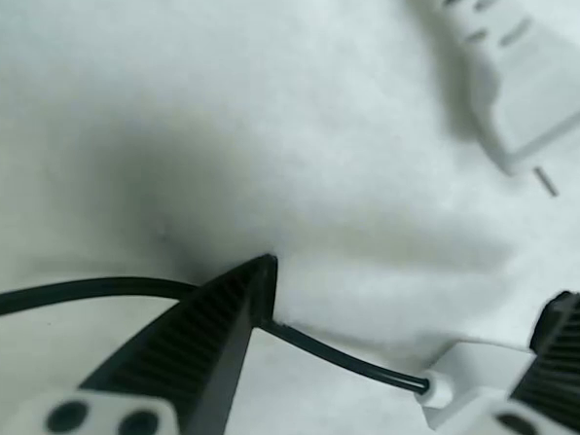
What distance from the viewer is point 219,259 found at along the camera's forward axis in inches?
4.41

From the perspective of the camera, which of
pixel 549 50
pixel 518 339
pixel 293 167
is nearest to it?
pixel 549 50

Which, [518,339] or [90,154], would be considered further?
[518,339]

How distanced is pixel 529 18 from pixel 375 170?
39mm

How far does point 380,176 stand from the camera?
97 millimetres

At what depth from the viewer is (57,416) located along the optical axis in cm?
7.0

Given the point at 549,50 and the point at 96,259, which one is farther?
the point at 96,259

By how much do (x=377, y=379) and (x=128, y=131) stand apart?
9.8 centimetres

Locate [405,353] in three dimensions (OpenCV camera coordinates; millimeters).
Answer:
(37, 44, 147)

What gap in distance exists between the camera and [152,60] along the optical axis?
76 millimetres

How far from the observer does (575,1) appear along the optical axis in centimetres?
7.4

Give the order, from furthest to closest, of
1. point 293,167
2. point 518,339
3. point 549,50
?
point 518,339
point 293,167
point 549,50

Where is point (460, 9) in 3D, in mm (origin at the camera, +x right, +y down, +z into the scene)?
(25, -31, 65)

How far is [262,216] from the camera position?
10.3cm

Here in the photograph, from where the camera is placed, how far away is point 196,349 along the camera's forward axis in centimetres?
9.1

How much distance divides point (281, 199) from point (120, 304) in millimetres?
53

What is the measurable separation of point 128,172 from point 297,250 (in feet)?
0.146

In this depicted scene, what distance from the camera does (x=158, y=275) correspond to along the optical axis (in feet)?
0.379

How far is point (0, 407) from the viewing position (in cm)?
15.0

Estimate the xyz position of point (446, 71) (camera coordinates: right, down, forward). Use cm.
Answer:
(2.8, -2.7, 8.1)

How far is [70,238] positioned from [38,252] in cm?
1.0

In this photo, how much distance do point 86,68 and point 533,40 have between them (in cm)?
7.4
